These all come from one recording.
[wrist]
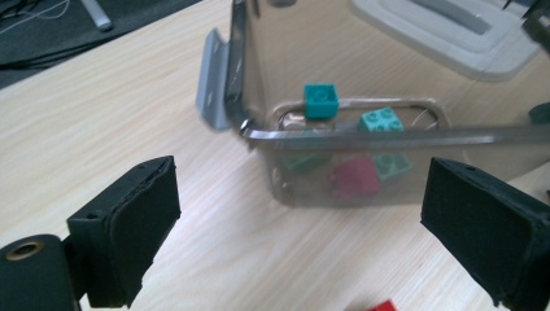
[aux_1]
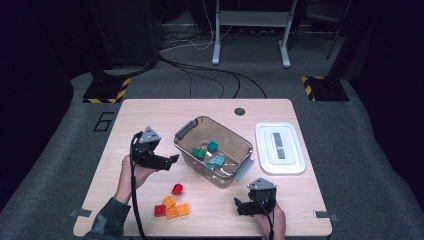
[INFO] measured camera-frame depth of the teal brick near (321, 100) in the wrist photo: 0.292 m
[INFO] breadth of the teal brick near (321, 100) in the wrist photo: 0.036 m
